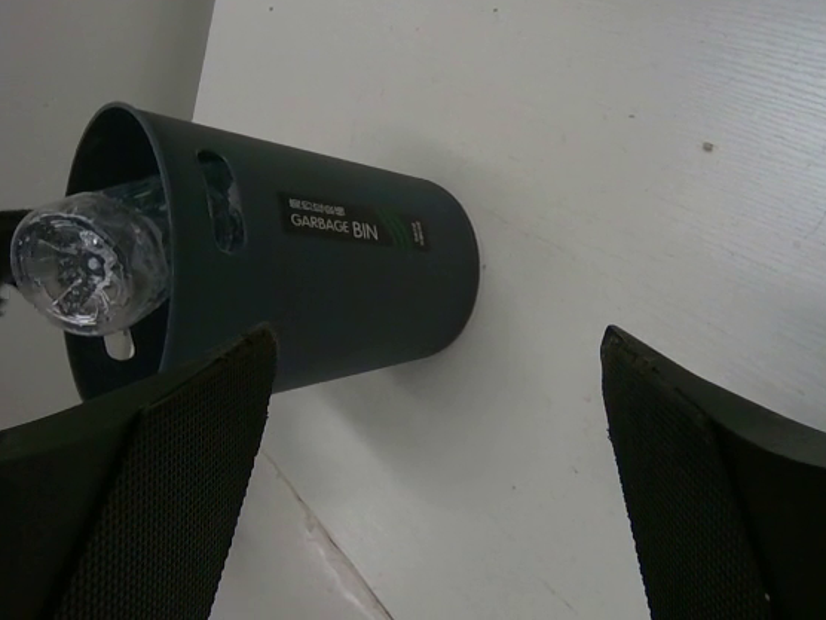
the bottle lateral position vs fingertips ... 172 mm left
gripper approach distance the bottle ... 98 mm
